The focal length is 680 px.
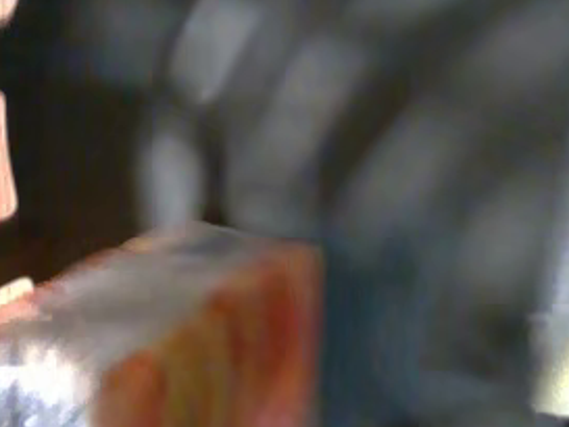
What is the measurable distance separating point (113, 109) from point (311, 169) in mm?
33

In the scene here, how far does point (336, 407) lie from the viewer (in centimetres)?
11.2

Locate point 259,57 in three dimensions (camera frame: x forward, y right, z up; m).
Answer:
(0.103, -0.004, 0.024)

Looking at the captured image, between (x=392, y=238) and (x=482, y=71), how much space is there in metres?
0.027

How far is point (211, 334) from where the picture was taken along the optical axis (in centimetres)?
7.9

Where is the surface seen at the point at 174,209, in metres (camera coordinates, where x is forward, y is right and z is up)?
(0.111, -0.018, 0.001)

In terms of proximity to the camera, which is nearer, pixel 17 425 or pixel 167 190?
pixel 17 425

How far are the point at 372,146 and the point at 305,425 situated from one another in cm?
4.5

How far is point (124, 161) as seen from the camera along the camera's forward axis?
11.0cm

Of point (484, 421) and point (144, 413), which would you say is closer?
point (144, 413)

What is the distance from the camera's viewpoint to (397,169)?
3.94 inches

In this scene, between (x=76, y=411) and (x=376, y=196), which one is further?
(x=376, y=196)

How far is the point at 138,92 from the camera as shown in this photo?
107mm

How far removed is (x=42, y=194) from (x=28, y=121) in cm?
1.1

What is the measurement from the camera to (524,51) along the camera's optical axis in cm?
8.9

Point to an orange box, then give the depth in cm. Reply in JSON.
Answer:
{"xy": [140, 421], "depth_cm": 6.9}

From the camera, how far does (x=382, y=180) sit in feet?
0.332

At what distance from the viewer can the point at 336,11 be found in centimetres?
9.7
